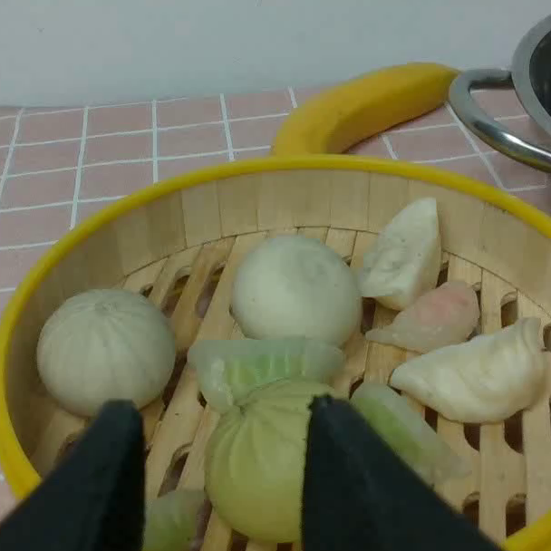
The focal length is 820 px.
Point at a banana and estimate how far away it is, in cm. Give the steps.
Location: (387, 97)
Opposite edges: (349, 79), (374, 134)
Size in the image = √((374 − 349)² + (134 − 79)²) = 60 px
True size ≈ 3.7 cm
Distance from the camera = focal length × true size / size in the image = 820 × 3.7 / 60 = 50.6 cm
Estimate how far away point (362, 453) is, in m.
0.096
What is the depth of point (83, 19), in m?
0.542
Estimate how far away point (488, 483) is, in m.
0.271
